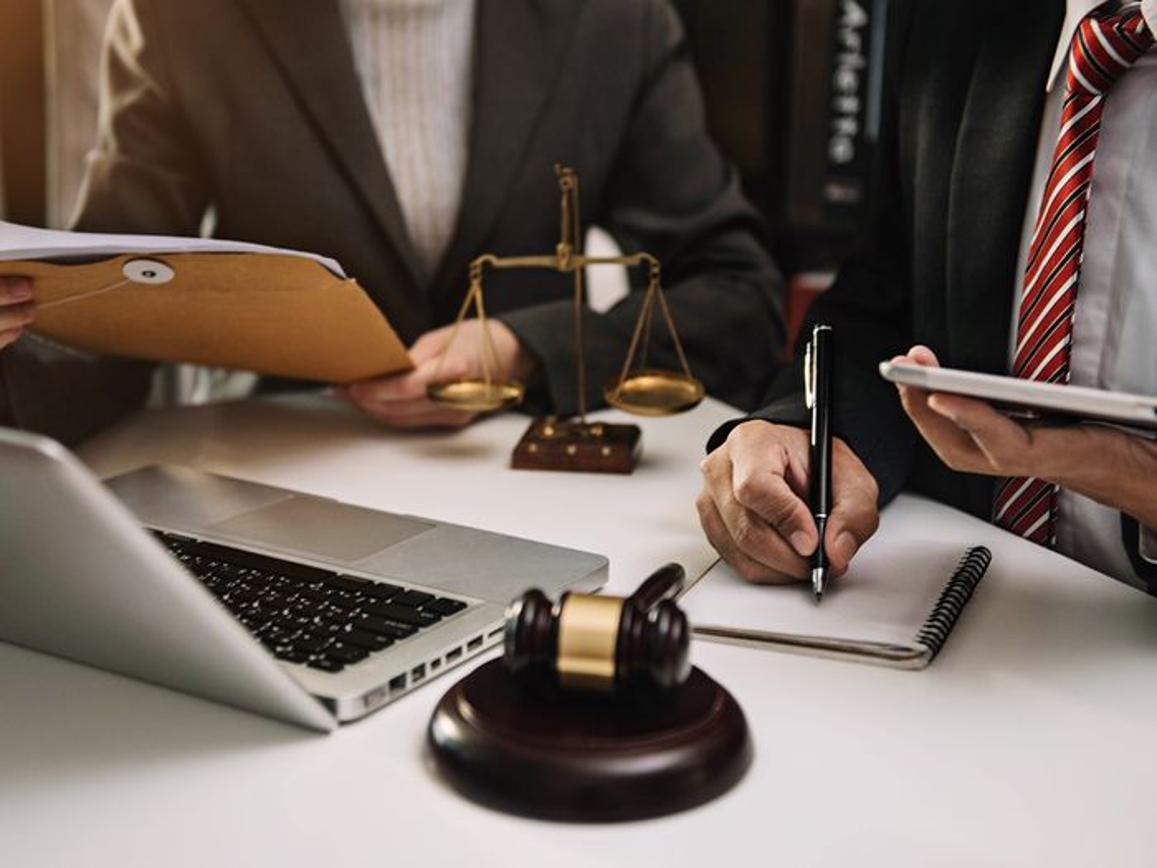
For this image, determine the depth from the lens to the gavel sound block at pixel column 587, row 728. Depth: 101.0 centimeters.
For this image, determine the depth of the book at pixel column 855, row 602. Depth: 122.6 centimeters.
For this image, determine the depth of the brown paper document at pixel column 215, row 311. Depth: 146.5 centimeters.
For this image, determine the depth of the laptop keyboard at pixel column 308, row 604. Depth: 116.4 centimeters.
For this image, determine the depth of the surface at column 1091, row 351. Depth: 134.6 centimeters.
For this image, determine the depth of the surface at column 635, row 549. Depth: 134.5 centimeters.
